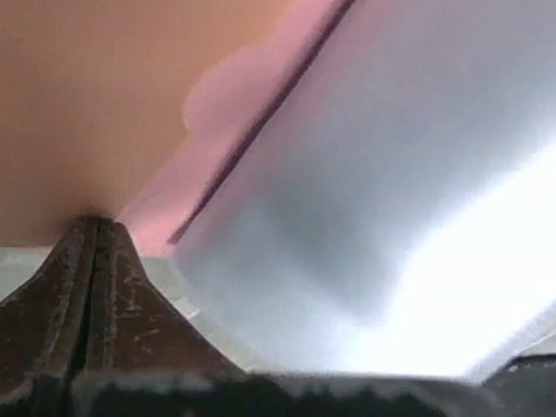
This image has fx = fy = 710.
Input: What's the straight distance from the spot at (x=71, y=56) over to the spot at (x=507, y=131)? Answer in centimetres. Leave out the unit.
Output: 6.8
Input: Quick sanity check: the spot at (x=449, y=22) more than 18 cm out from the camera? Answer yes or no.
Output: no
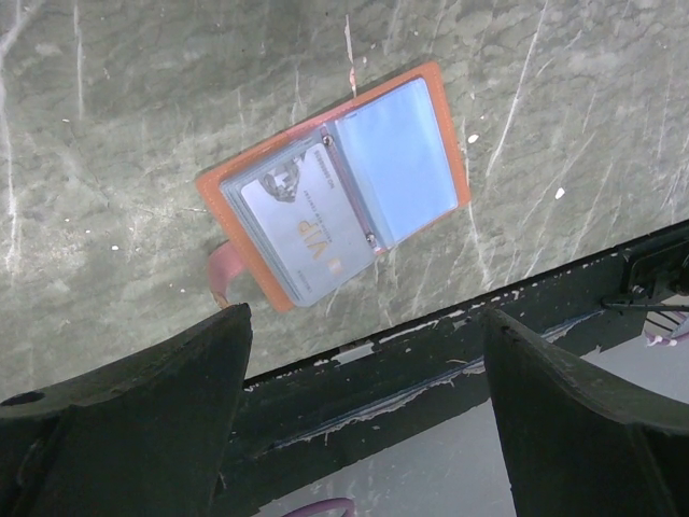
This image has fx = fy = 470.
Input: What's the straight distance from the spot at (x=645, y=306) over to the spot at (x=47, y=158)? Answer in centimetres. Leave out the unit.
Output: 51.9
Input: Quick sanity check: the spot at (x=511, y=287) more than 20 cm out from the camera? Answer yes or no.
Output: yes
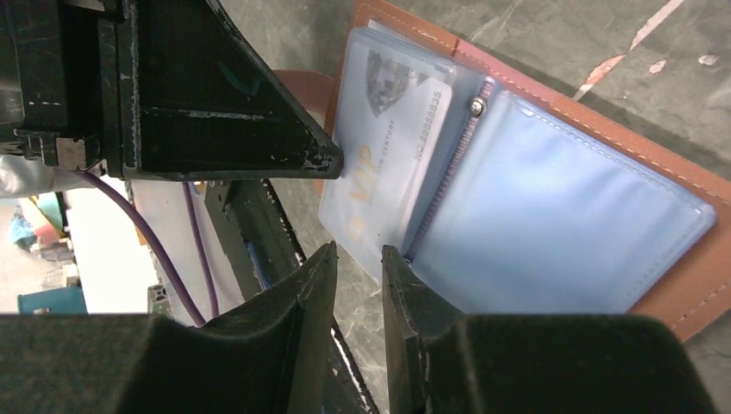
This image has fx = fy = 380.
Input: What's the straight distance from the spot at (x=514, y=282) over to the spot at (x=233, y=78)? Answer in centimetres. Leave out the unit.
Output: 12.1
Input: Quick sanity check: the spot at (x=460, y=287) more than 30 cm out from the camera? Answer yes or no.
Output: no
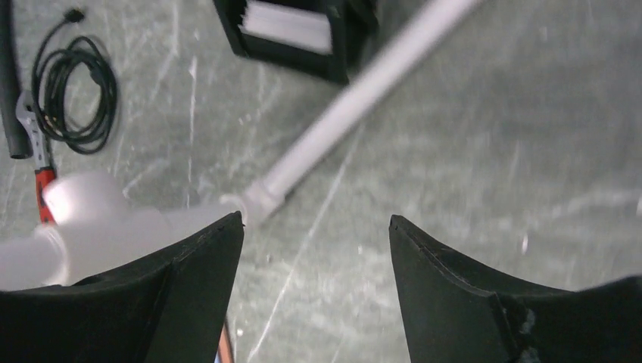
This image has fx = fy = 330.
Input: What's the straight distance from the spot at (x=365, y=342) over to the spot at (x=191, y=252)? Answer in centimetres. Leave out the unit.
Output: 24.8
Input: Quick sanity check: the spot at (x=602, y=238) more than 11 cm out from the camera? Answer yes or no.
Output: yes
